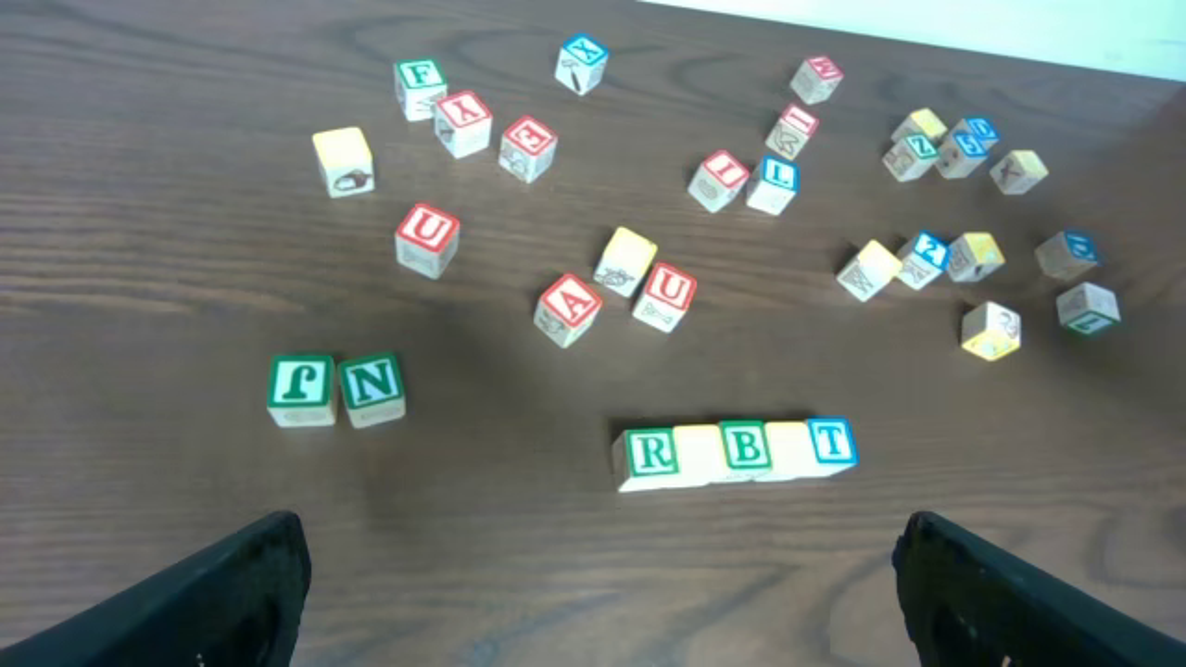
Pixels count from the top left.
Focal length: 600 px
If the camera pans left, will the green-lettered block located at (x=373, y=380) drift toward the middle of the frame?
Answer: Yes
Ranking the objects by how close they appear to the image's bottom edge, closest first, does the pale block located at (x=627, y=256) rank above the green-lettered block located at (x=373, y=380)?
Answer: No
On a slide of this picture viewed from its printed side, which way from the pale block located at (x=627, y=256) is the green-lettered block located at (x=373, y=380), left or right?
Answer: Left
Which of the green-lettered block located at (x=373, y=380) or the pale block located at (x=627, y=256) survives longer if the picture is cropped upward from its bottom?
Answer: The pale block
